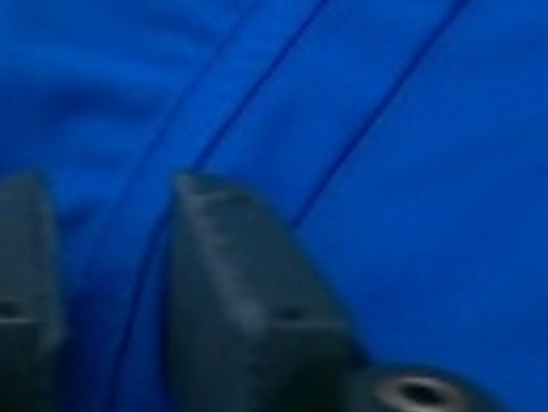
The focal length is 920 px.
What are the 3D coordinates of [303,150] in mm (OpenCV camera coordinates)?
(3, -6, 107)

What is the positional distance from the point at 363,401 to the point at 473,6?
0.211 feet

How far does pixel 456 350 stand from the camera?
0.324ft

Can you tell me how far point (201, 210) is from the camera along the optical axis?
9.1 centimetres

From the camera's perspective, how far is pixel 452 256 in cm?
10.3

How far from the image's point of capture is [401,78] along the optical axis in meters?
0.114

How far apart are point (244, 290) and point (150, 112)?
1.51 inches

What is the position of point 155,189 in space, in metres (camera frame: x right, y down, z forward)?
(-0.013, -0.002, 0.103)

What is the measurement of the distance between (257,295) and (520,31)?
56mm

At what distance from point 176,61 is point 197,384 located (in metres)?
0.045

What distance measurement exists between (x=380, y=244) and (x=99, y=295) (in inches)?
1.18

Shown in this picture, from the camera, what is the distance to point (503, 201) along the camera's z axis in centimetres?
10.6

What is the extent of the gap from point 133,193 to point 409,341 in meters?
0.032

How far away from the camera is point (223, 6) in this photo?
11.9 cm

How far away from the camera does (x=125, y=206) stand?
0.101 meters

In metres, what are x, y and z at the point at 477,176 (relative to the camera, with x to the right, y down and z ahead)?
(0.021, -0.003, 0.107)

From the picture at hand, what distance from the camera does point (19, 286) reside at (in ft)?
0.250

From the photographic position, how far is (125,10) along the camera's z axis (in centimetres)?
11.6
